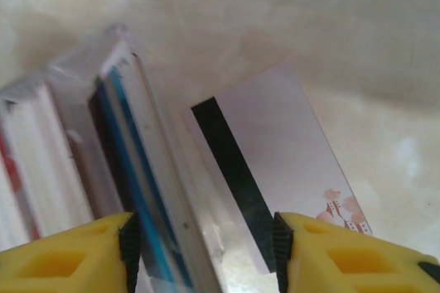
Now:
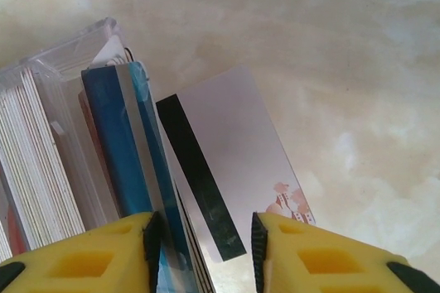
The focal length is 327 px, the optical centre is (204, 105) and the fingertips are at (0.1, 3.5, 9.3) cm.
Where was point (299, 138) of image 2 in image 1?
[353, 143]
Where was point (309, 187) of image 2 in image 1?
[364, 196]
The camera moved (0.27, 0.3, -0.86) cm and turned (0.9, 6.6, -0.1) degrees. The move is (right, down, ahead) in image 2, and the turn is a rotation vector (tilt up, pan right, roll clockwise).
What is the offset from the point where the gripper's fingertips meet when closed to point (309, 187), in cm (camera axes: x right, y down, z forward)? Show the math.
Match in image 1: (364, 196)
Lens distortion: small, but the shift is too small to rely on once the turn is undone
Estimated depth: about 15.3 cm
Right of the camera = (x - centre x) * depth / focal length = (309 - 204) * 15.3 / 327 = 4.9 cm
Down from the camera = (y - centre y) * depth / focal length = (187 - 105) * 15.3 / 327 = 3.8 cm
Offset = (right, down, depth) - fingertips = (4.9, 3.8, 15.3) - (0.1, 3.5, 9.3) = (4.8, 0.3, 6.0) cm
Between the fingers? no
